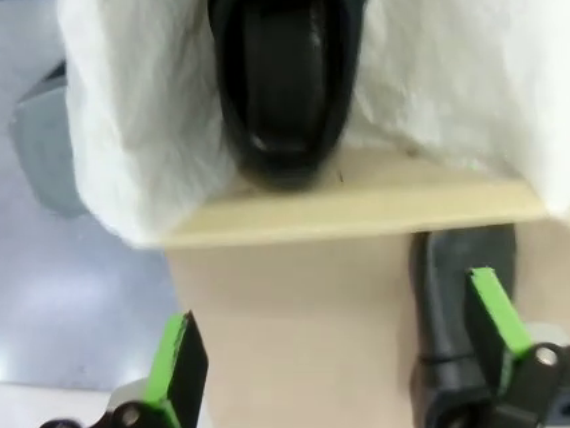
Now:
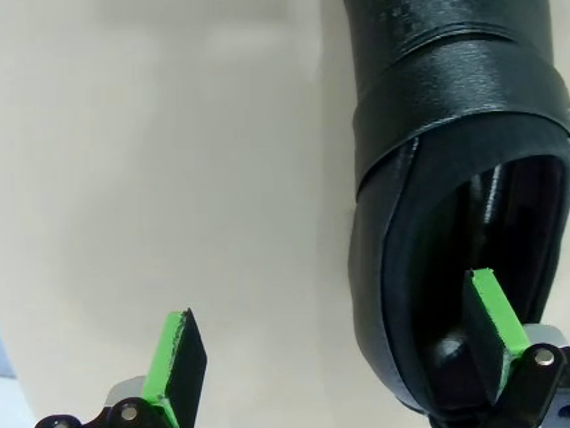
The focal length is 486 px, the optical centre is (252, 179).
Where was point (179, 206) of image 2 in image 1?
[325, 375]
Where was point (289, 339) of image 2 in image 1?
[375, 420]
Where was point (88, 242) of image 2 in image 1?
[275, 391]
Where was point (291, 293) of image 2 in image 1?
[377, 402]
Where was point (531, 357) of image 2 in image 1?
on the gripper
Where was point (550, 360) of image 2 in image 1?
on the gripper
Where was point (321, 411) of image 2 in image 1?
out of view
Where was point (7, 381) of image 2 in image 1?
[96, 396]
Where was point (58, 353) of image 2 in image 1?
out of view
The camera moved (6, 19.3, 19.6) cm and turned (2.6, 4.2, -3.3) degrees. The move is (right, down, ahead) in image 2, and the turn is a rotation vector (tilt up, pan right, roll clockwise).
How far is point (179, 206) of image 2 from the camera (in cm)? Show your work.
Match in image 1: (325, 375)
Lens distortion: too large to triangulate
Depth: about 22.6 cm
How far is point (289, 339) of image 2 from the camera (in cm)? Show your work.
Match in image 1: (375, 420)
Lens distortion: too large to triangulate
Depth: about 25.7 cm
